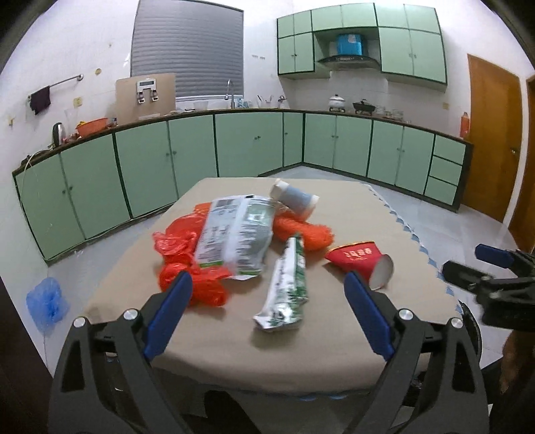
If an ultrasonic sensor beside the lens pinged both, which echo would return first: the blue-white cup at <296, 199> or the green-white wrapper? the green-white wrapper
Dragging both straight at the camera, does the green-white wrapper reach it after the blue-white cup at <296, 199>? no
